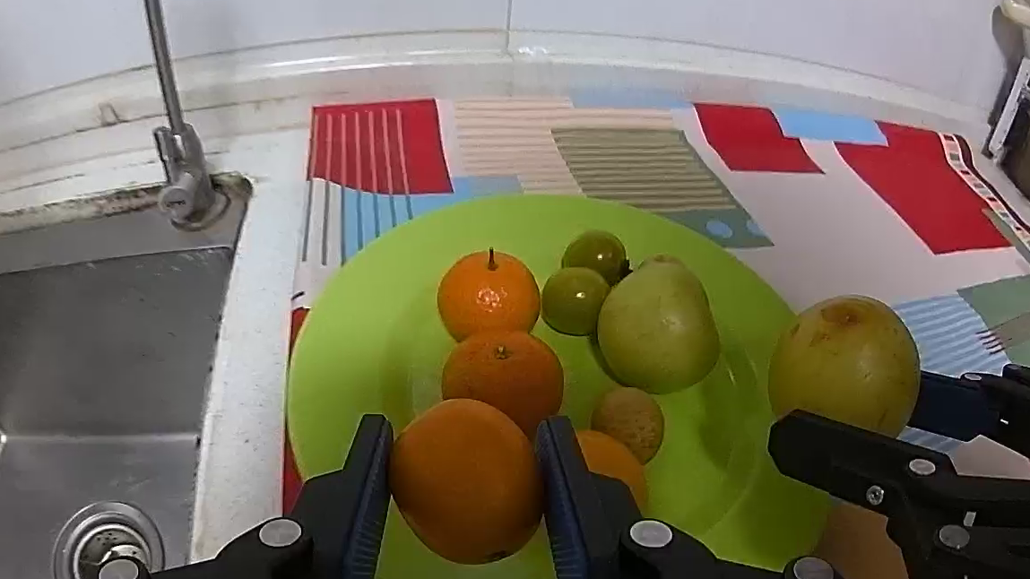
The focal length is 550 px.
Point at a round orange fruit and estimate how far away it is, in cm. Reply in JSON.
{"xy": [468, 493], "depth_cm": 9.8}
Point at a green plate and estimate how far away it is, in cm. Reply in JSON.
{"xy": [373, 343], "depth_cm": 21.4}
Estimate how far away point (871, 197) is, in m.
0.358
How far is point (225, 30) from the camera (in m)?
0.334
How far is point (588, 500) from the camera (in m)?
0.087
